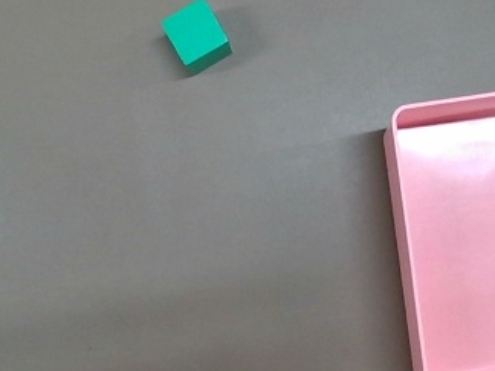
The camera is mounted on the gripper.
**Question:** What's the minimum gripper opening that fits around the green cube seen at (196, 34)?
**Answer:** Approximately 4.7 centimetres.

**Question:** Estimate the camera's range to the green cube seen at (196, 34).
**Answer:** Approximately 56.7 centimetres.

